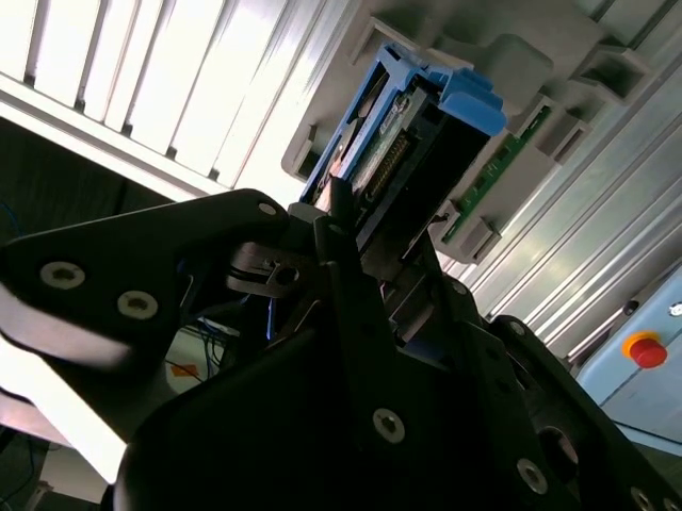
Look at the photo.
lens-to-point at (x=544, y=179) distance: 372 millimetres
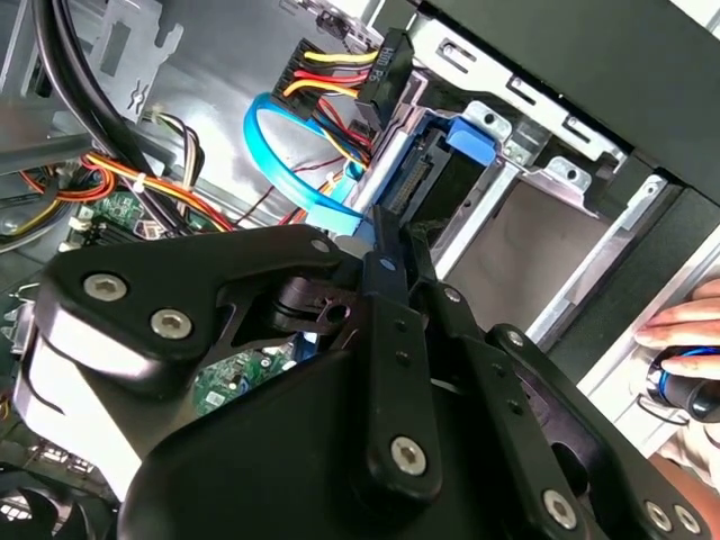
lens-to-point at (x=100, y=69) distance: 230 millimetres
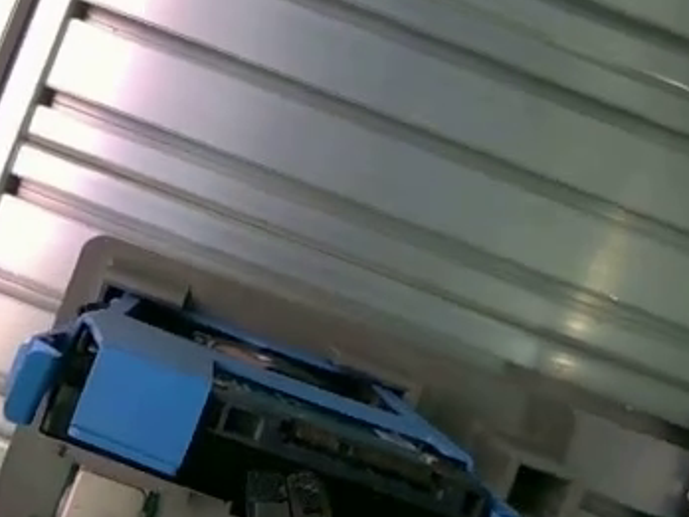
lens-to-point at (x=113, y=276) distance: 304 millimetres
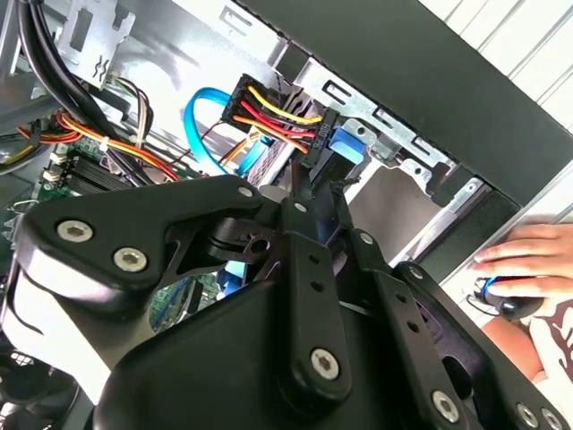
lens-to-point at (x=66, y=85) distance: 194 millimetres
